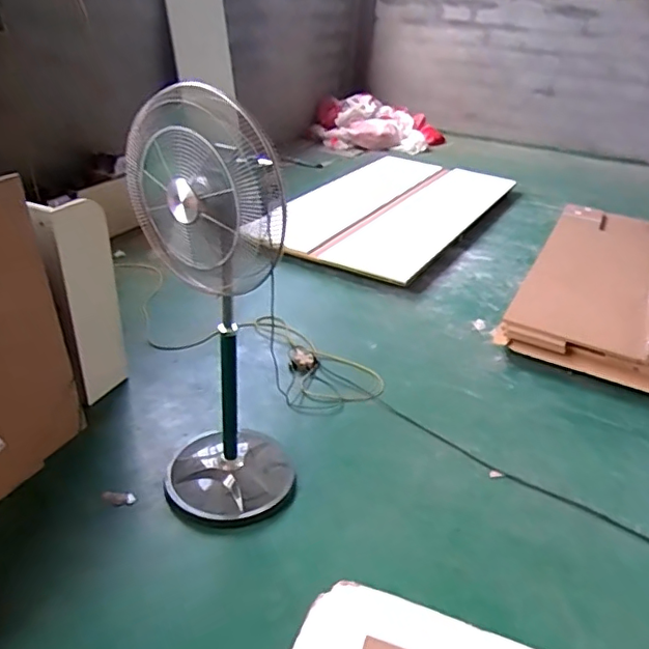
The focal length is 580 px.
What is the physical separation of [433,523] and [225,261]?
44.24 inches

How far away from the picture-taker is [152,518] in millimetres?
1845

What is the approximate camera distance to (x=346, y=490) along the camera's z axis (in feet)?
6.61

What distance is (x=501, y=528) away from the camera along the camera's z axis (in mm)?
1955

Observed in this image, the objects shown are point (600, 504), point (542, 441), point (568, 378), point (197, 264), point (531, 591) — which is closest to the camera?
point (197, 264)

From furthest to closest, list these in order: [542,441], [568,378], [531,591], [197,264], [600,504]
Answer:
[568,378]
[542,441]
[600,504]
[531,591]
[197,264]

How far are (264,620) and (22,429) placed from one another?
0.95m

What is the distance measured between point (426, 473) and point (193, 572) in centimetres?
83.8

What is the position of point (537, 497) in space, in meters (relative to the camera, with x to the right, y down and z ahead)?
(0.747, 0.605, 2.043)

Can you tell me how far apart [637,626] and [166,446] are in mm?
1621

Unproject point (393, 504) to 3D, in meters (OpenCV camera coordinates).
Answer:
(0.229, 0.597, 1.933)

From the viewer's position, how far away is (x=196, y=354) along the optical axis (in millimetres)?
2552

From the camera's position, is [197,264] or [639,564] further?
[639,564]

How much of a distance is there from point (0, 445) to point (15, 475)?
0.393 feet

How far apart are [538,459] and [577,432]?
0.28m

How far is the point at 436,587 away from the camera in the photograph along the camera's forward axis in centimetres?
179.7

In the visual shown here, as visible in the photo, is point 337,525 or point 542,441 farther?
point 542,441

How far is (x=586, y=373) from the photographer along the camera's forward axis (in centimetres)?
270.9

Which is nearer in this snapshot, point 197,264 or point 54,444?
point 197,264

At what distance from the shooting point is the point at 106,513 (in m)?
1.83

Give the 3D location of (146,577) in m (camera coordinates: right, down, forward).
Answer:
(-0.522, 0.744, 1.709)

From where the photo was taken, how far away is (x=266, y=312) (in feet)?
9.00

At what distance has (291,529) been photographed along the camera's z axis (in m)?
1.84
